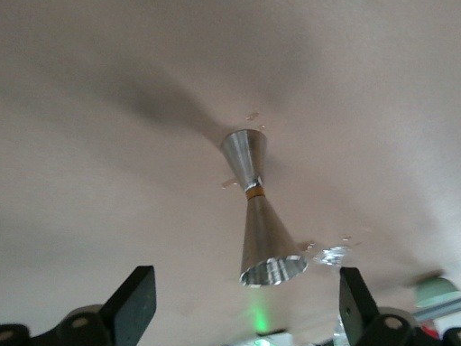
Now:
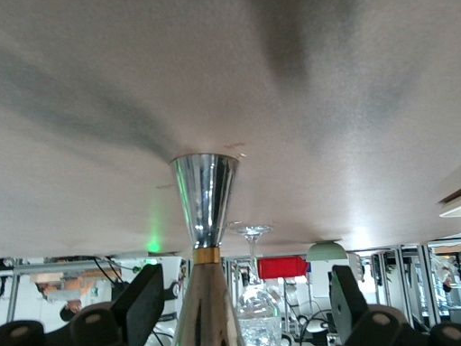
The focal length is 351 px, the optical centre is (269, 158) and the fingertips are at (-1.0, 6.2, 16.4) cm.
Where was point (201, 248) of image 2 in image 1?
[250, 189]
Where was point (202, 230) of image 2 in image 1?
[249, 180]
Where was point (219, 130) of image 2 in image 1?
[236, 101]
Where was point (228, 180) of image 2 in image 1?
[260, 146]
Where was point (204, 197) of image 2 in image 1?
[244, 157]
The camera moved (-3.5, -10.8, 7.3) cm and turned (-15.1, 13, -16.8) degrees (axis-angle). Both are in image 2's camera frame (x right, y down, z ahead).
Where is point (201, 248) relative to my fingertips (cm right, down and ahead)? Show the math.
Same point in image 1: (250, 189)
Lens distortion: small
Without the rotation = (250, 189) rotated by (15.1, -13, 16.8) degrees = (173, 77)
Disparity in y = 77 - 248 = -171 px
Pixels from centre = 77 - 158 = -81 px
Depth = (focal length · move down - pixels from centre · move ahead) / disparity = (351 · (-10.8) - (-81) · 7.3) / (-171) = (-3790.8 - (-591.3)) / (-171) = -3199.5 / (-171) = 18.7 cm
Right of the camera = (x - centre x) · depth / focal length = (201 - 269) · 18.7 / 351 = -3.6 cm
Down from the camera = (y - centre y) · depth / focal length = (248 - 158) · 18.7 / 351 = 4.8 cm
From the fingertips = (right, down, depth) - fingertips = (-3.6, 4.8, 18.7) - (-1.0, 6.2, 16.4) = (-2.6, -1.4, 2.3) cm
Is that point where the fingertips would close? no
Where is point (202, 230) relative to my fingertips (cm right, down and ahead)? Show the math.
Same point in image 1: (249, 180)
Lens distortion: small
Without the rotation = (249, 180) rotated by (15.1, -13, 16.8) degrees = (174, 67)
Disparity in y = 67 - 230 = -163 px
Pixels from centre = 67 - 158 = -91 px
Depth = (focal length · move down - pixels from centre · move ahead) / disparity = (351 · (-10.8) - (-91) · 7.3) / (-163) = (-3790.8 - (-664.3)) / (-163) = -3126.5 / (-163) = 19.2 cm
Right of the camera = (x - centre x) · depth / focal length = (202 - 269) · 19.2 / 351 = -3.7 cm
Down from the camera = (y - centre y) · depth / focal length = (230 - 158) · 19.2 / 351 = 3.9 cm
From the fingertips = (right, down, depth) - fingertips = (-3.7, 3.9, 19.2) - (-1.0, 6.2, 16.4) = (-2.7, -2.3, 2.8) cm
Is that point where the fingertips would close? no
